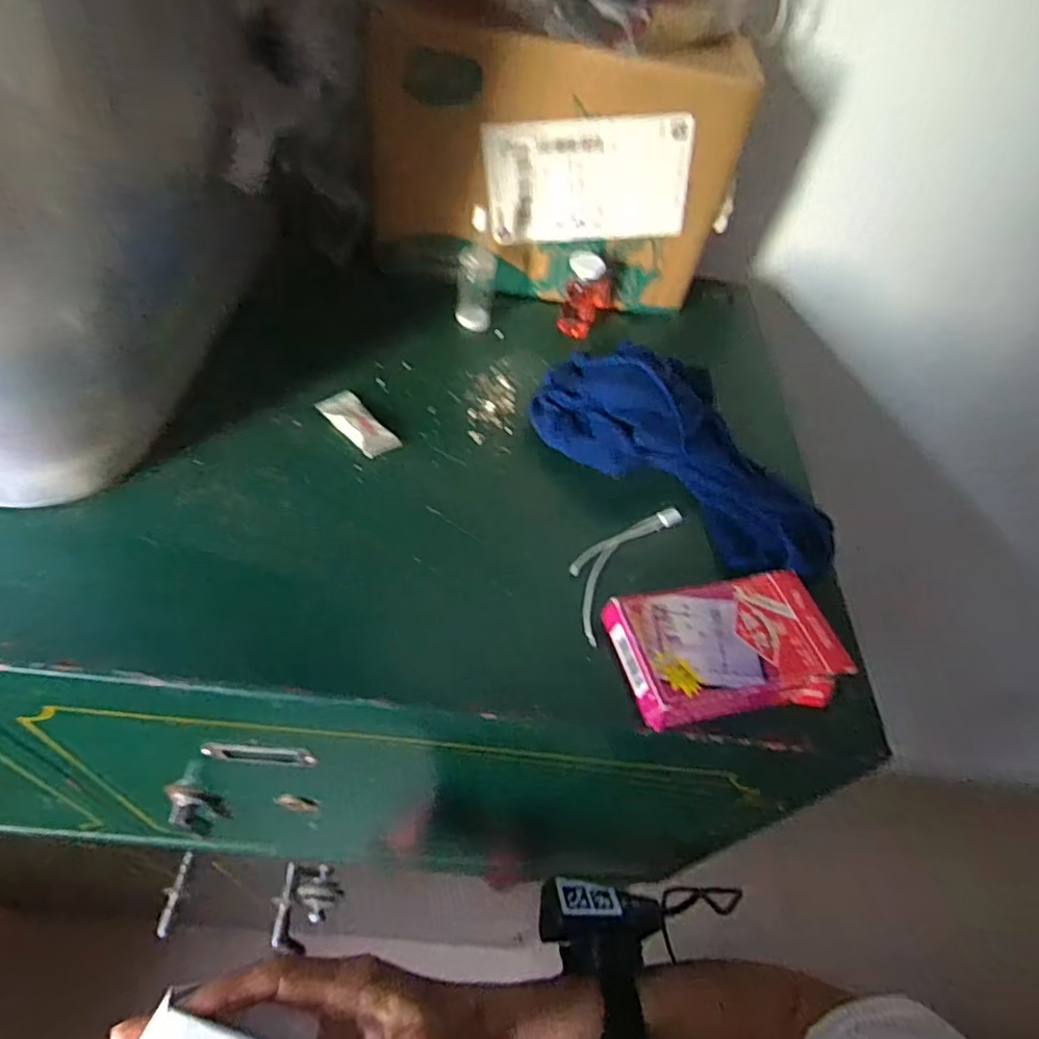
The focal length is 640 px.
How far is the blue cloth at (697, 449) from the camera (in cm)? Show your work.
Endpoints: (550, 370), (830, 568)
True size ≈ 20.7 cm
Size in pixels = √((830 − 550)² + (568 − 370)²) = 343 px
Depth = focal length × true size / size in pixels = 640 × 20.7 / 343 = 38.6 cm
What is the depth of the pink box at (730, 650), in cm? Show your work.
Endpoints: (621, 670), (837, 634)
True size ≈ 10.5 cm
Size in pixels = √((837 − 621)² + (670 − 634)²) = 219 px
Depth = focal length × true size / size in pixels = 640 × 10.5 / 219 = 30.7 cm
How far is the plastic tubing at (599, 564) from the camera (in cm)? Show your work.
Endpoints: (675, 507), (585, 638)
True size ≈ 8.5 cm
Size in pixels = √((675 − 585)² + (638 − 507)²) = 159 px
Depth = focal length × true size / size in pixels = 640 × 8.5 / 159 = 34.2 cm
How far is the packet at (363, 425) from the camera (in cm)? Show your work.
Endpoints: (331, 397), (387, 453)
True size ≈ 4.7 cm
Size in pixels = √((387 − 331)² + (453 − 397)²) = 79 px
Depth = focal length × true size / size in pixels = 640 × 4.7 / 79 = 38.1 cm
